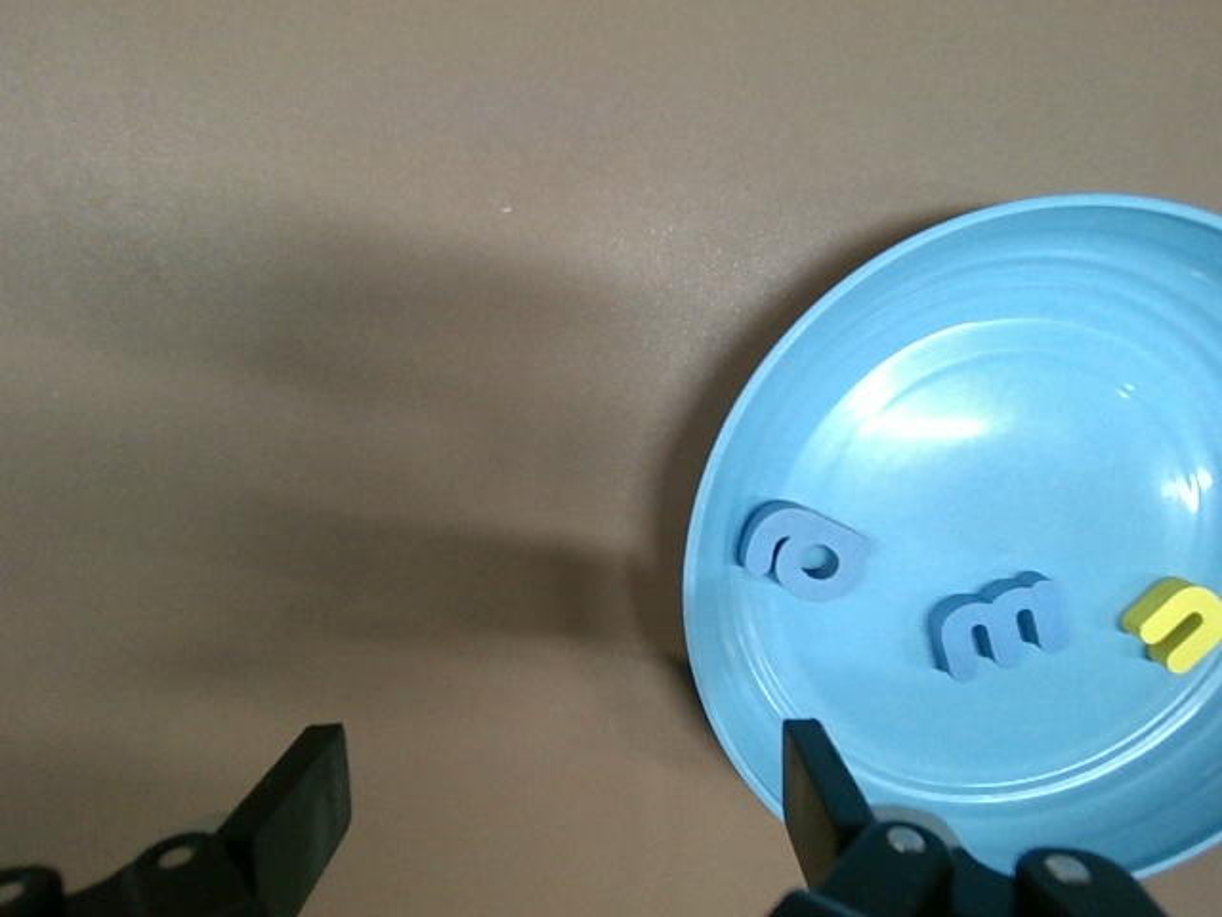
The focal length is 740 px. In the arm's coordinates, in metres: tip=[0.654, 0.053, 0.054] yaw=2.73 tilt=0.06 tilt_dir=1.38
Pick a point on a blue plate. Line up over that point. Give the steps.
Blue plate: pixel (995, 405)
Spot straight below the gripper: (574, 630)
Gap right in the picture ≈ 0.120 m
Gap up in the picture ≈ 0.065 m
Picture right, in the arm's axes = (cos(yaw), sin(yaw)) = (cos(2.73), sin(2.73)) = (-0.916, 0.400)
Picture up, in the arm's axes = (-sin(yaw), cos(yaw)) = (-0.400, -0.916)
Move = gap right * picture right + gap up * picture up = 0.120 * (-0.916, 0.400) + 0.065 * (-0.400, -0.916) = (-0.136, -0.012) m
New position = tip + move = (0.654, 0.053) + (-0.136, -0.012) = (0.518, 0.041) m
Length of the move = sqrt((-0.136)^2 + (-0.012)^2) = 0.137 m
Lined up already (within 0.02 m)? 0.137 >= 0.02, so no
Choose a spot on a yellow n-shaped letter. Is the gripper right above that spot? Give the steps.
Yellow n-shaped letter: pixel (1177, 616)
Spot straight below the gripper: (574, 630)
Gap right in the picture ≈ 0.176 m
Gap up in the picture ≈ 0.004 m
Picture right, in the arm's axes = (cos(yaw), sin(yaw)) = (cos(2.73), sin(2.73)) = (-0.916, 0.400)
Picture up, in the arm's axes = (-sin(yaw), cos(yaw)) = (-0.400, -0.916)
Move = gap right * picture right + gap up * picture up = 0.176 * (-0.916, 0.400) + 0.004 * (-0.400, -0.916) = (-0.163, 0.067) m
New position = tip + move = (0.654, 0.053) + (-0.163, 0.067) = (0.491, 0.120) m
Length of the move = sqrt((-0.163)^2 + 0.067^2) = 0.176 m
Lined up (within 0.02 m)? 0.176 >= 0.02, so no
